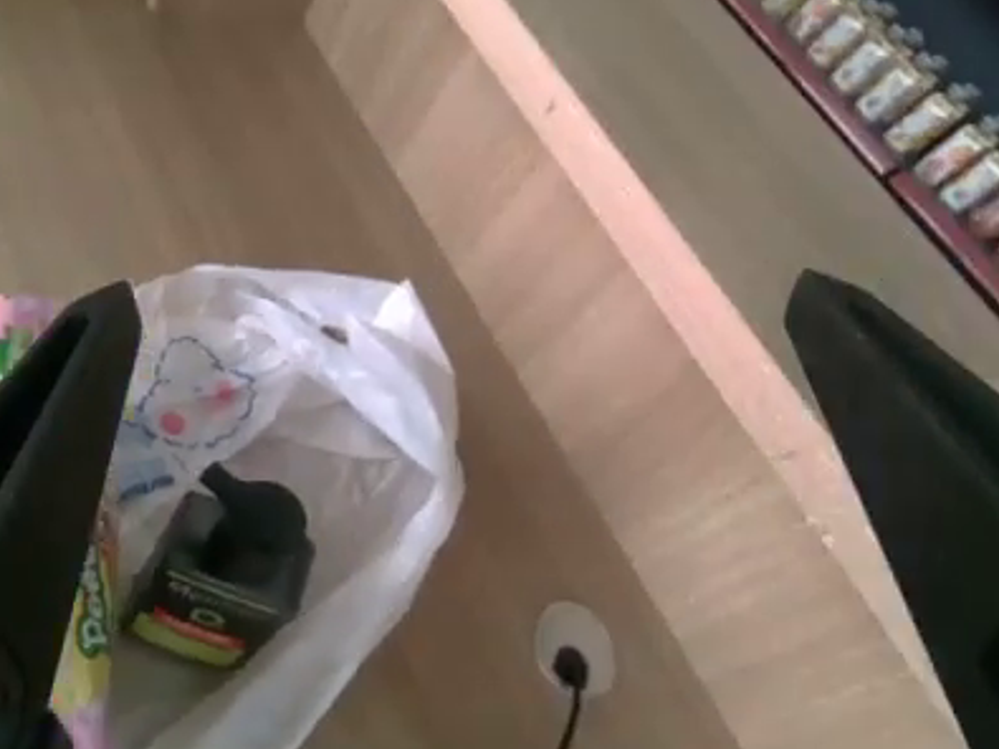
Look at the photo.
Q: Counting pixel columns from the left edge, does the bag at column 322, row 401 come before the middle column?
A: yes
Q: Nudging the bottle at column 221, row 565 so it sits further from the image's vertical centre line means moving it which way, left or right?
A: left
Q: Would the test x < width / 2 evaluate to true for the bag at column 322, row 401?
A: yes
